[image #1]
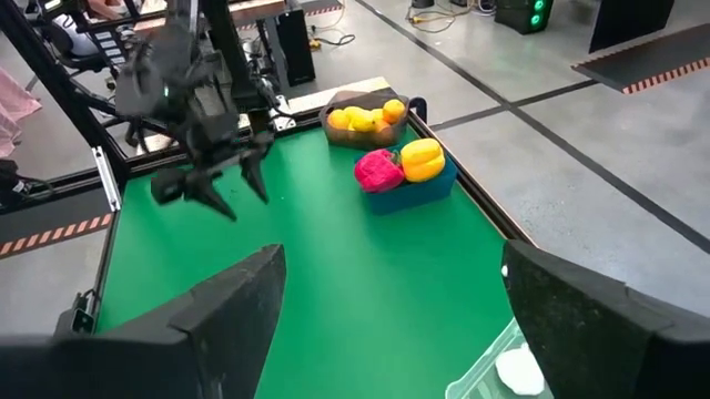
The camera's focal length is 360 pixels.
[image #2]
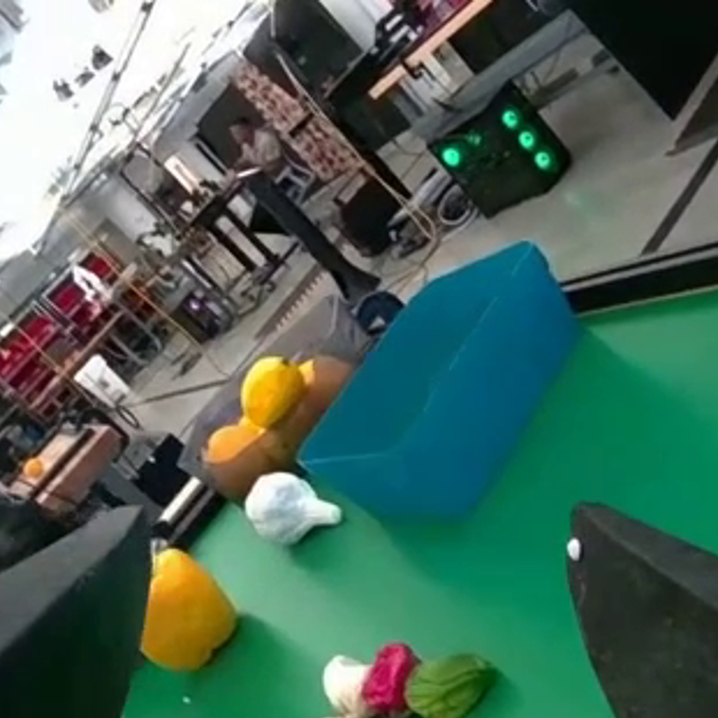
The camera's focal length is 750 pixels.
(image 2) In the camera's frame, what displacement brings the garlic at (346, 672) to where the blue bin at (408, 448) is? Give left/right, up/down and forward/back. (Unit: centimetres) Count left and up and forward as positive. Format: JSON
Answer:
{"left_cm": -3.9, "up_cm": 10.8, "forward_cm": 5.3}
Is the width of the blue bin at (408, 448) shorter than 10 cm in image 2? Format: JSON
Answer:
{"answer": false}
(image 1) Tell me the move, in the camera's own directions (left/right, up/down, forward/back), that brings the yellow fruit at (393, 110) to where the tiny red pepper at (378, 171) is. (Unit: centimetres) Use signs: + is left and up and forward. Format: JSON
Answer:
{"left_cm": 4.4, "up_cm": -15.0, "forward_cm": -16.4}
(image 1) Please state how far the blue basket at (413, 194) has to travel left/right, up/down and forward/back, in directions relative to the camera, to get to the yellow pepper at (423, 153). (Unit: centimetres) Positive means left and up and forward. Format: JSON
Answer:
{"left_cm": -1.1, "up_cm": 7.4, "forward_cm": -4.6}
